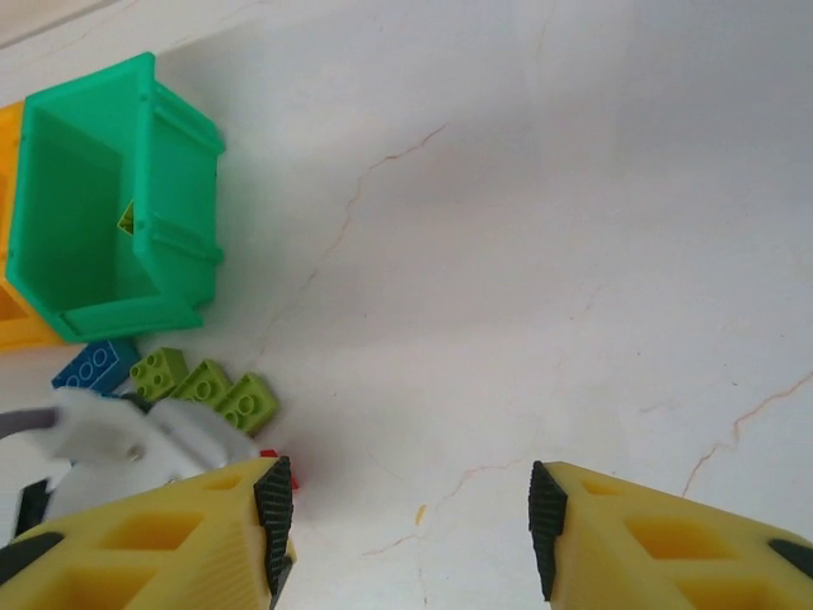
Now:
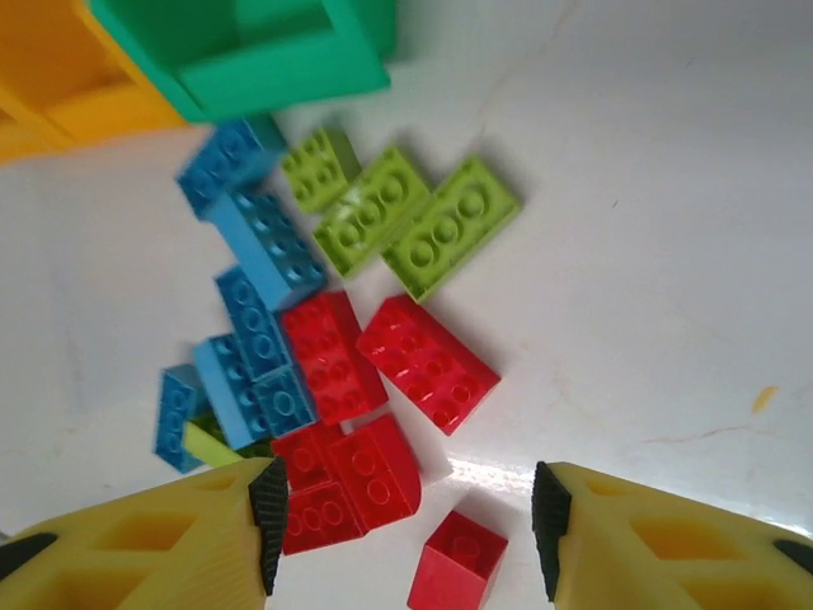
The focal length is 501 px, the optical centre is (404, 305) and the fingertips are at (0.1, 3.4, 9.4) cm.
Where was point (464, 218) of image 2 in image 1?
[242, 413]
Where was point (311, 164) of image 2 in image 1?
[151, 372]
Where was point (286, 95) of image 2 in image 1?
[138, 328]
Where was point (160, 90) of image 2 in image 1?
[48, 323]
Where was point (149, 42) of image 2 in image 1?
[44, 295]
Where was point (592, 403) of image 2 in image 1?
[330, 532]
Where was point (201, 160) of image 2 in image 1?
[72, 367]
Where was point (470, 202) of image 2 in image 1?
[245, 403]
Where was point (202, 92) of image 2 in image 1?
[79, 324]
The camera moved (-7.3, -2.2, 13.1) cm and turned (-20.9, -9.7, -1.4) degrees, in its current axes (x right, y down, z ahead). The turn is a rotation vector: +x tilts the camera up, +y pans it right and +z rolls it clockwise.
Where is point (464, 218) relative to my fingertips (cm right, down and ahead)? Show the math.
Match in image 1: (242, 413)
Lens distortion: small
With the camera's turn undone = (242, 413) rotated by (20.9, 9.7, 1.4) degrees = (333, 224)
Parallax in x = 333 − 464 = -131 px
Pixels from centre = 333 − 404 = -71 px
Depth = (focal length × move right − pixels from centre × move ahead) / parallax = (501 × (-7.3) − (-71) × 13.1) / (-131) = (-3657.3 − (-930.1)) / (-131) = -2727.2 / (-131) = 20.8 cm
Right of the camera = (x − centre x) × depth / focal length = (464 − 404) × 20.8 / 501 = 2.5 cm
Down from the camera = (y − centre y) × depth / focal length = (218 − 305) × 20.8 / 501 = -3.6 cm
Offset = (right, down, depth) − fingertips = (2.5, -3.6, 20.8) − (0.1, 3.4, 9.4) = (2.4, -7.0, 11.4) cm
Would closing now pinch that exact spot? no
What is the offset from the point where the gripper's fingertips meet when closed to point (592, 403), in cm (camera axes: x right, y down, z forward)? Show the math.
Match in image 1: (330, 532)
Lens distortion: small
With the camera's turn undone = (330, 532) rotated by (20.9, 9.7, 1.4) degrees = (416, 333)
Parallax in x = 416 − 592 = -176 px
Pixels from centre = 416 − 404 = 12 px
Depth = (focal length × move right − pixels from centre × move ahead) / parallax = (501 × (-7.3) − 12 × 13.1) / (-176) = (-3657.3 − 157.2) / (-176) = -3814.5 / (-176) = 21.7 cm
Right of the camera = (x − centre x) × depth / focal length = (592 − 404) × 21.7 / 501 = 8.1 cm
Down from the camera = (y − centre y) × depth / focal length = (403 − 305) × 21.7 / 501 = 4.2 cm
Offset = (right, down, depth) − fingertips = (8.1, 4.2, 21.7) − (0.1, 3.4, 9.4) = (8.0, 0.8, 12.3) cm
Would closing now pinch that exact spot? no
